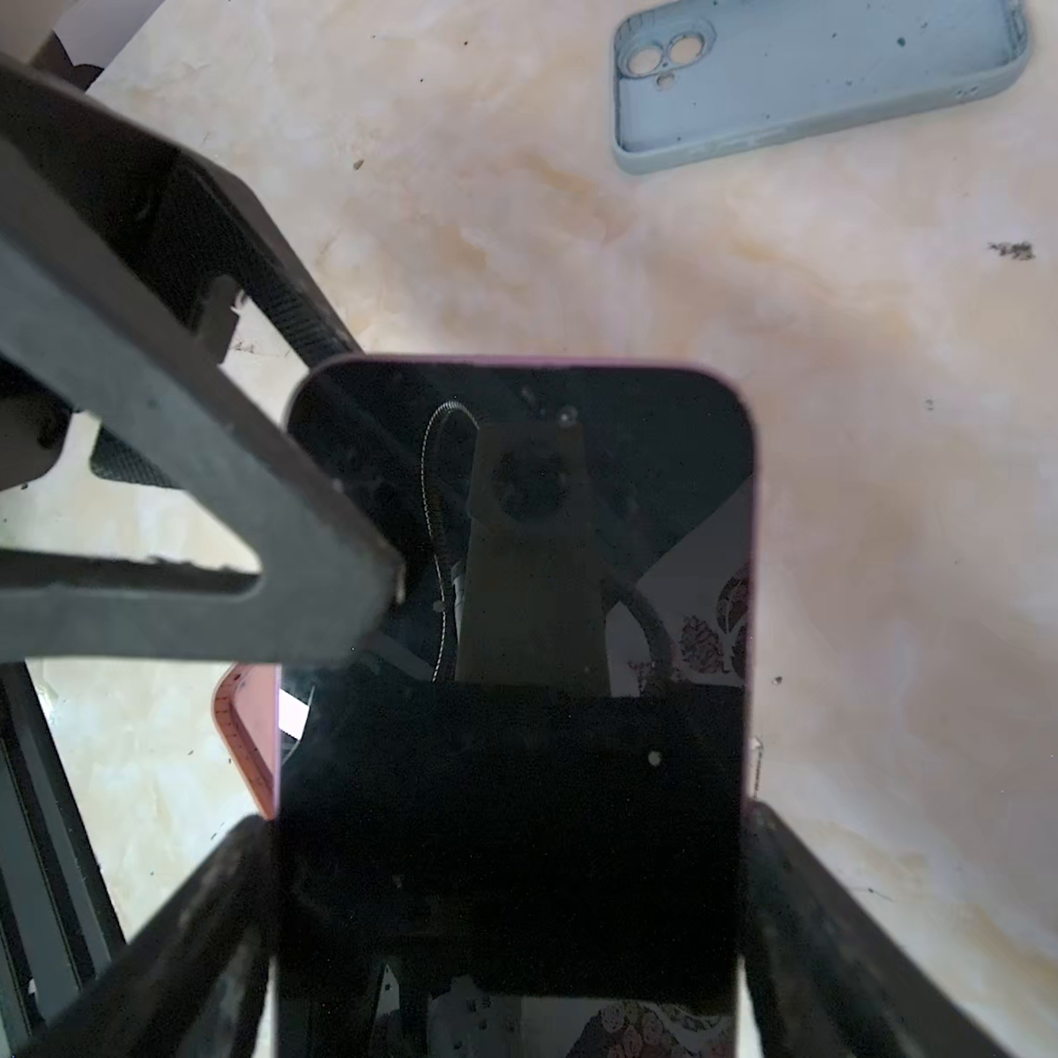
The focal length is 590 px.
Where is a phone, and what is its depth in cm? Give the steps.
Location: (513, 795)
Edge pixels: (302, 705), (746, 721)
Size in pixels = √((746 − 302)² + (721 − 705)²) = 444 px
Physical size ≈ 6.5 cm
Depth = focal length × physical size / size in pixels = 590 × 6.5 / 444 = 8.6 cm
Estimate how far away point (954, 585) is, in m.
0.18
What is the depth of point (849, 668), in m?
0.18
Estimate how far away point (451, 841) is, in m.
0.09
